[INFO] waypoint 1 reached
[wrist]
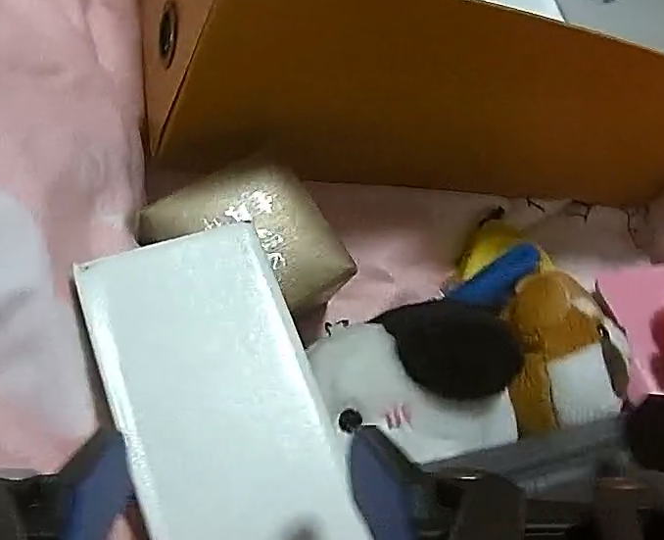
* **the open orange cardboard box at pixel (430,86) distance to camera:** 27.6 cm.
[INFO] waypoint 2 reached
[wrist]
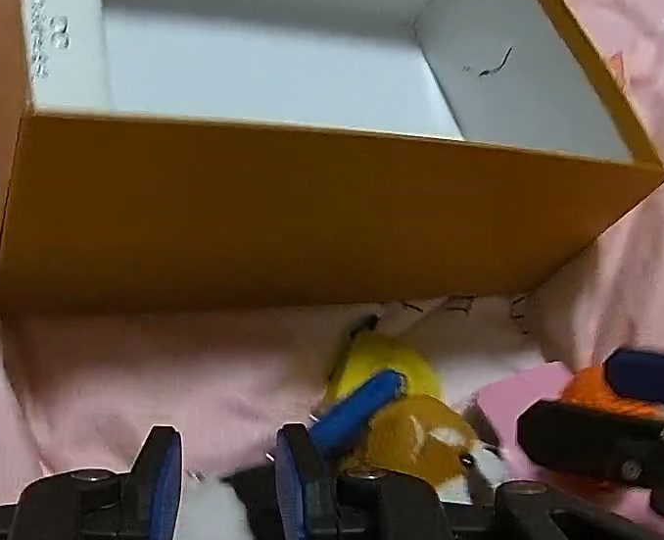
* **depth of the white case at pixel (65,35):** 31.1 cm.
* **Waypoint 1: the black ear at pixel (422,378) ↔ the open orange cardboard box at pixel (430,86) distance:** 11.5 cm.
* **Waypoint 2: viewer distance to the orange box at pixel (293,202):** 25.2 cm.
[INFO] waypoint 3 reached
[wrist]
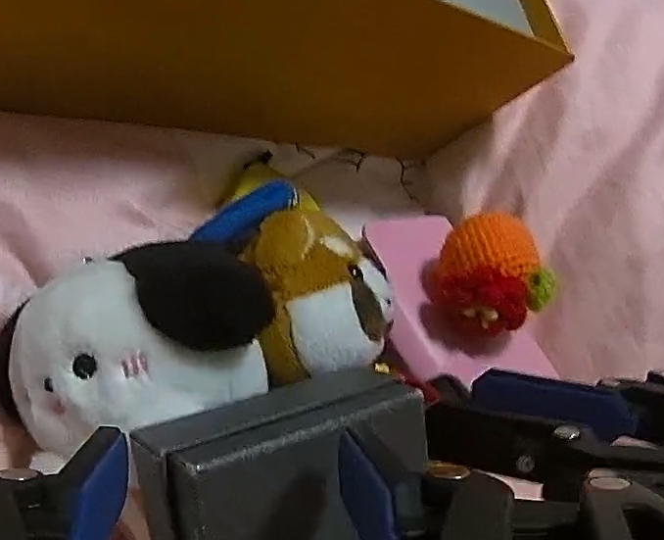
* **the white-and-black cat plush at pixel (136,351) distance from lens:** 19.0 cm.
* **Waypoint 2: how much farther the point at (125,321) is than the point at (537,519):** 19.2 cm.
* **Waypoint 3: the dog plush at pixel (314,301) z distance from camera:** 23.2 cm.
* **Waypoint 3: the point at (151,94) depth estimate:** 28.4 cm.
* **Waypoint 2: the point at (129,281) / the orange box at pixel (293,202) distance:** 6.7 cm.
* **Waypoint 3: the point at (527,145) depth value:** 39.2 cm.
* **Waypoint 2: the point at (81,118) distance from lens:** 18.4 cm.
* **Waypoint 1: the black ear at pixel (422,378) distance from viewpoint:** 23.1 cm.
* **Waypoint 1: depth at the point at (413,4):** 23.3 cm.
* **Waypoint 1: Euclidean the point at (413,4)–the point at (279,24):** 4.6 cm.
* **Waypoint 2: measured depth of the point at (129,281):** 26.1 cm.
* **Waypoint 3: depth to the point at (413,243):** 31.7 cm.
